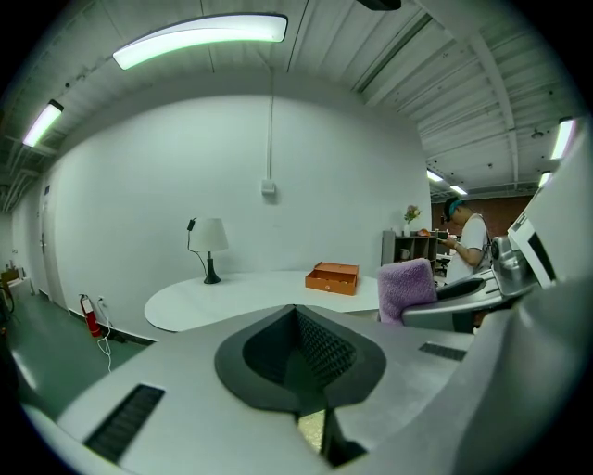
Operator: Compare the depth of pixel [321, 155] and the lamp at pixel [210, 242]; which is closer to the camera?
Robot: the lamp at pixel [210, 242]
Operator: Depth ordering question: pixel [177, 189] in front of pixel [283, 120] relative to the camera? Write 1 for yes and 0 for no.
Robot: 1
Operator: Tell me the distance from the camera to pixel [263, 160]. Answer in inches.
Robot: 35.8 inches
Operator: Which is closer: pixel [387, 222], pixel [169, 299]?
Robot: pixel [169, 299]
